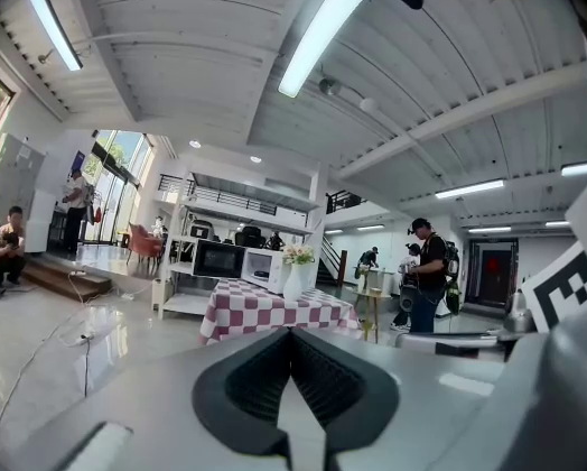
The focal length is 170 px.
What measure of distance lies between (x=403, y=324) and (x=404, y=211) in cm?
294.6

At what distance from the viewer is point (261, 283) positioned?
41.97 inches

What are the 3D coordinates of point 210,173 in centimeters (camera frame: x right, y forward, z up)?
(-104.8, 195.5, 79.7)

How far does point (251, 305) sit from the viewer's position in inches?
30.45

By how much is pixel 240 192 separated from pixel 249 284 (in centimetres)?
176.6

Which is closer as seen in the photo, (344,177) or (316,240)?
(316,240)

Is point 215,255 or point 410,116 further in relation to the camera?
point 410,116

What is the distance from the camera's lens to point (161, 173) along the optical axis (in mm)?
5446

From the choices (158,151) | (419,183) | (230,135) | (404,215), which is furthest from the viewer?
(158,151)

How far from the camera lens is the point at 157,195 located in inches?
210.06

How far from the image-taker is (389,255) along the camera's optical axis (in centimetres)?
488.7

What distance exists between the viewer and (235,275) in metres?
1.178

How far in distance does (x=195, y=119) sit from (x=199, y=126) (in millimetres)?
134

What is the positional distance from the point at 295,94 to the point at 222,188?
164.3 cm

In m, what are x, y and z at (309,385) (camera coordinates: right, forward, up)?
(0.010, 0.077, -0.086)

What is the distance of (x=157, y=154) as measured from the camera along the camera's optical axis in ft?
16.978

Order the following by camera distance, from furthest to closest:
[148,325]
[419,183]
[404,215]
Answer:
[404,215], [419,183], [148,325]

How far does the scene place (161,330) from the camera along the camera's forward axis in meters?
1.374

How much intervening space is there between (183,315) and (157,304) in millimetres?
376

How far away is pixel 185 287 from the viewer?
7.464 ft

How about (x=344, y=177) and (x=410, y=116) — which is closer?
(x=410, y=116)

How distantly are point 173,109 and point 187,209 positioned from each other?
1.659 m

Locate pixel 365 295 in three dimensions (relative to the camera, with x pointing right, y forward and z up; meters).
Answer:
(0.904, 1.933, -0.741)
